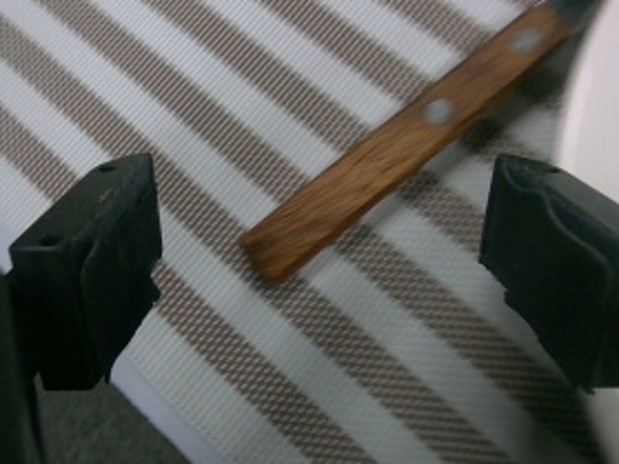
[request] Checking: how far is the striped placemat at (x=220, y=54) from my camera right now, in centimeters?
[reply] Around 15.7cm.
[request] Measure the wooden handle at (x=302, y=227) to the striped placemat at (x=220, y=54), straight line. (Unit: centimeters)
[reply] Around 6.6cm.
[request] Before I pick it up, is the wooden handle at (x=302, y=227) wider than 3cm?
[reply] No.
